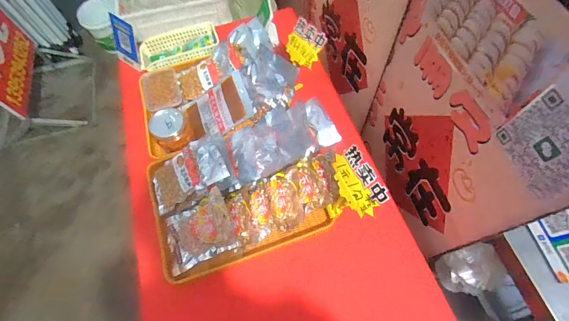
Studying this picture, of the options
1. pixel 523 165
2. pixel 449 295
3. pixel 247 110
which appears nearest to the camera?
pixel 523 165

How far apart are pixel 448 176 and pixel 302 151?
342 mm

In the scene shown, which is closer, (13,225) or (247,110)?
(247,110)

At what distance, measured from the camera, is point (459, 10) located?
523 millimetres

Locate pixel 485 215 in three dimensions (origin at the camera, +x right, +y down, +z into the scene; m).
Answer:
(0.403, 0.109, 0.590)

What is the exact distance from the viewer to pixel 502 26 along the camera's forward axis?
1.488 ft

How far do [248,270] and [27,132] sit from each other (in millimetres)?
1727

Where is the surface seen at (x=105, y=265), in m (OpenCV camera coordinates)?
(-0.864, 0.509, 1.427)

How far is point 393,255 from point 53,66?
2.43 m

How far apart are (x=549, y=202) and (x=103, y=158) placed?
1.86 metres

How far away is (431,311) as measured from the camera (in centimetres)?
71.7

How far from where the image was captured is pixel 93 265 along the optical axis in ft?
4.73

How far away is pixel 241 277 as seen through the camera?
2.709 feet

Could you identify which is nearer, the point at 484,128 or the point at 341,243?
the point at 484,128

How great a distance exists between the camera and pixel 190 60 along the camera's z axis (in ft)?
3.30

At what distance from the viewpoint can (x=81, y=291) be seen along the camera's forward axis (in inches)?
55.28

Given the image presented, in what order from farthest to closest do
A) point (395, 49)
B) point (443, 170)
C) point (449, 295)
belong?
point (449, 295)
point (395, 49)
point (443, 170)

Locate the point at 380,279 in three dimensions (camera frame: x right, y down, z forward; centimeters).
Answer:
(25.3, 31.2, 77.7)

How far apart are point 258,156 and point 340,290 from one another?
1.381ft

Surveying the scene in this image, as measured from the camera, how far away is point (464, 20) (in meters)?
0.52

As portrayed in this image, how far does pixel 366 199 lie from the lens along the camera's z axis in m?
0.60

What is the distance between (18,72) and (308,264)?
1.92m
